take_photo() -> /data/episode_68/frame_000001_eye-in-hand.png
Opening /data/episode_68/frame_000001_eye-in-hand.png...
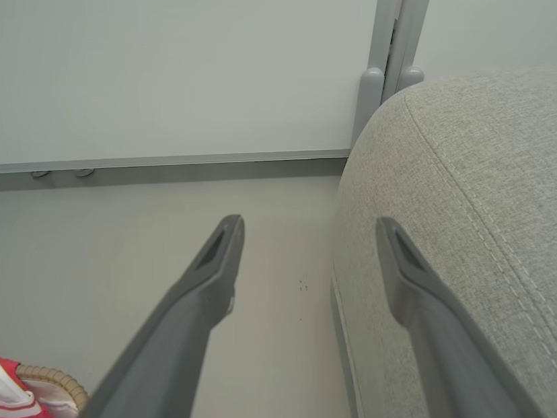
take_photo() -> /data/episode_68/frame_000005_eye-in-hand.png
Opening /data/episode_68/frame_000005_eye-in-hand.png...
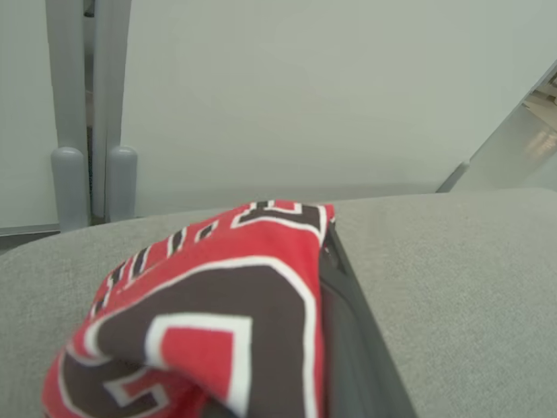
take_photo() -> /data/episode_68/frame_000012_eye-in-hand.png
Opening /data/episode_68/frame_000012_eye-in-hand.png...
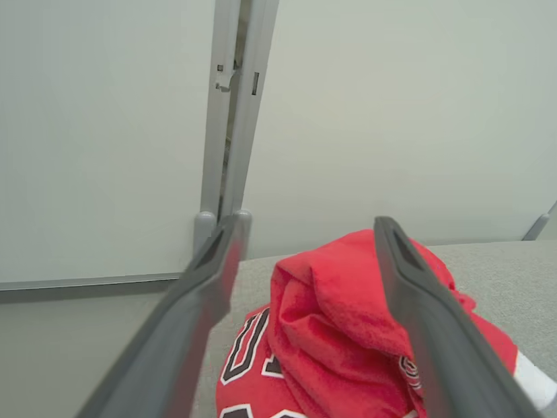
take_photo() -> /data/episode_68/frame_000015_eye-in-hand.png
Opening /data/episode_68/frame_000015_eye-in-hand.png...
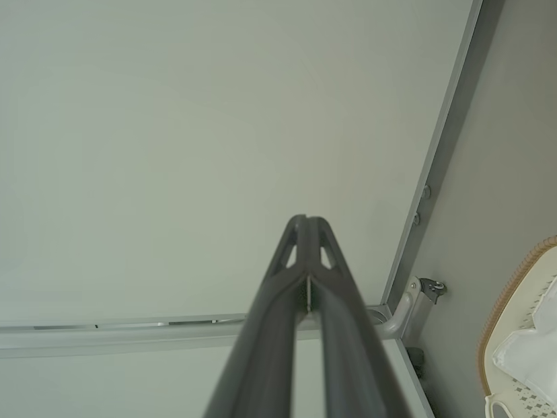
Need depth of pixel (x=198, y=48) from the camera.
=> Around 25.5 inches.
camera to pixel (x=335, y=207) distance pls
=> Around 34.2 inches.
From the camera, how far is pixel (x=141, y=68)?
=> Around 25.7 inches.
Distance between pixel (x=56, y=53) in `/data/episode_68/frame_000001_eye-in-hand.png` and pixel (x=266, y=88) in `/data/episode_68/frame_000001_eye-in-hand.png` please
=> Around 13.1 inches.
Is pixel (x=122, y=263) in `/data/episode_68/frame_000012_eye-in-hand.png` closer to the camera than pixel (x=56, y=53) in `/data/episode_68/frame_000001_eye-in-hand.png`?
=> No.
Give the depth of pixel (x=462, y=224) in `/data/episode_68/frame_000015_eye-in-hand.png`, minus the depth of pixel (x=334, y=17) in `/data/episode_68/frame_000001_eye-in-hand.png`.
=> 10.8 inches.
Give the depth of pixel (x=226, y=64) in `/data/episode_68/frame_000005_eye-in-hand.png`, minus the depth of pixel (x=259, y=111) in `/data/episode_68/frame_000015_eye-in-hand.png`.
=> -8.9 inches.
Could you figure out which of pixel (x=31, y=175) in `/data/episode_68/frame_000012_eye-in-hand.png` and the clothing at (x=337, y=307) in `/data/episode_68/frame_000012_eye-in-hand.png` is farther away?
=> Pixel (x=31, y=175) in `/data/episode_68/frame_000012_eye-in-hand.png`.
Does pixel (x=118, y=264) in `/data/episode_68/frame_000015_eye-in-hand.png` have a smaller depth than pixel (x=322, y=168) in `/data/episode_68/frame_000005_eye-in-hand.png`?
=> No.
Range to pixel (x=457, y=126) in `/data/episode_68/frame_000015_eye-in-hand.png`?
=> Around 31.3 inches.
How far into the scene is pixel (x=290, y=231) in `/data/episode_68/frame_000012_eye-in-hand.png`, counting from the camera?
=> Around 29.2 inches.
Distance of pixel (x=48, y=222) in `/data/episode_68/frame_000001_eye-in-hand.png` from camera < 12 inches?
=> No.
